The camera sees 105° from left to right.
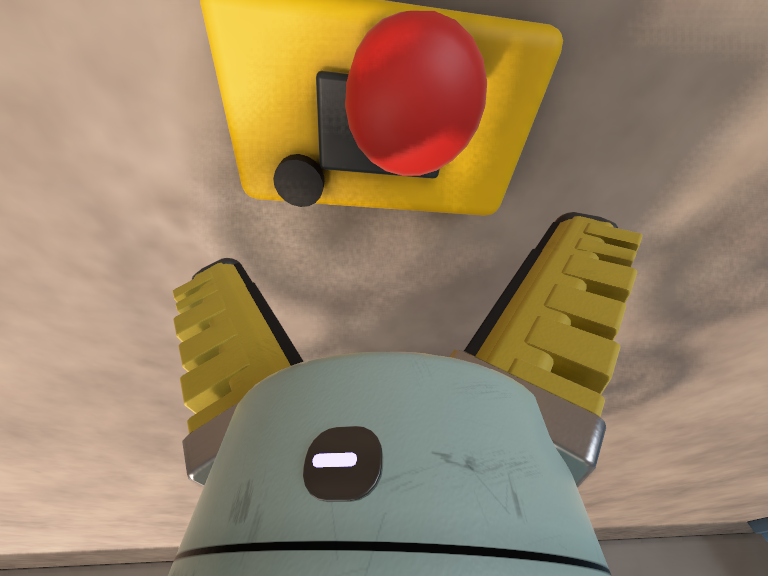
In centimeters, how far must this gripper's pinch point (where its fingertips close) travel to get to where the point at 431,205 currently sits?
15.0

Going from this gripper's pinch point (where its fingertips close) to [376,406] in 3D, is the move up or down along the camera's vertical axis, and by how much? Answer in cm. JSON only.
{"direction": "down", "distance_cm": 2.4}

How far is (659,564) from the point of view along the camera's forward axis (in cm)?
207.0

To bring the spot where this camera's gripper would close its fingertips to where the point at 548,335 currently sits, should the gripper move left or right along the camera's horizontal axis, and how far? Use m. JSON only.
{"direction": "right", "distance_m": 0.032}

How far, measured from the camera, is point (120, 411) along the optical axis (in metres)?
0.55

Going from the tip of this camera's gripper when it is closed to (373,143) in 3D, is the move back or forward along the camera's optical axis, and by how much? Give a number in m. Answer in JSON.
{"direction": "forward", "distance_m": 0.030}

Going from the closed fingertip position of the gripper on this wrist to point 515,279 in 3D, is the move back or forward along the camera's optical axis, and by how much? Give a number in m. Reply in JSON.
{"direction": "back", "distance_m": 0.036}

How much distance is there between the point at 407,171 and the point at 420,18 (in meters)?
0.06

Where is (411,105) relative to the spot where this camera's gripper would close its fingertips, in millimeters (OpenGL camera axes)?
(9, 74, -15)

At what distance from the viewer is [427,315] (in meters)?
0.41

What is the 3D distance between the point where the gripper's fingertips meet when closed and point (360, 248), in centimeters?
21.6

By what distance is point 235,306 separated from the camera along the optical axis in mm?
90

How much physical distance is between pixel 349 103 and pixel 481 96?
0.206 ft

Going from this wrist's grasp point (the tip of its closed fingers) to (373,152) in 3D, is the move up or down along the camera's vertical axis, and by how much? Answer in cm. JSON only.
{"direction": "up", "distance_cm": 6.2}

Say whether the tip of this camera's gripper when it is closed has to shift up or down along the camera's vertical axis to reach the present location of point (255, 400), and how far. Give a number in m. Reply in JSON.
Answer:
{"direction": "down", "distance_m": 0.026}

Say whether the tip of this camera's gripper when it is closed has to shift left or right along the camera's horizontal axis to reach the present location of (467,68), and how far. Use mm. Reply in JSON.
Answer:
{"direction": "right", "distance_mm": 33}

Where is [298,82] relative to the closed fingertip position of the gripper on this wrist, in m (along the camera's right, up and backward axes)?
(-0.057, 0.123, -0.069)

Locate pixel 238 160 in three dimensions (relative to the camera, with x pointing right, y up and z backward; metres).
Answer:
(-0.108, 0.095, -0.220)

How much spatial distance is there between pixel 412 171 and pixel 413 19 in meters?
0.06

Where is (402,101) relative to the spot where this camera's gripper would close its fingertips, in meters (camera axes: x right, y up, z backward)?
(0.005, 0.075, -0.013)
